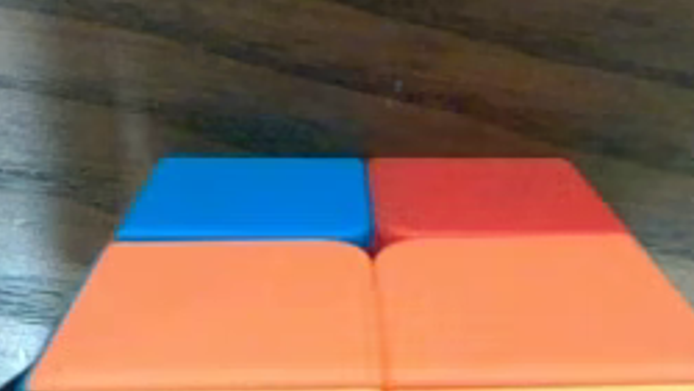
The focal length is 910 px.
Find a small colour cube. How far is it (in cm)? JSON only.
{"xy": [442, 195], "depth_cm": 9.8}
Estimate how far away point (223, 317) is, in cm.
7.4
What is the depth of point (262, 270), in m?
0.082
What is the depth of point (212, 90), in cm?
10.5
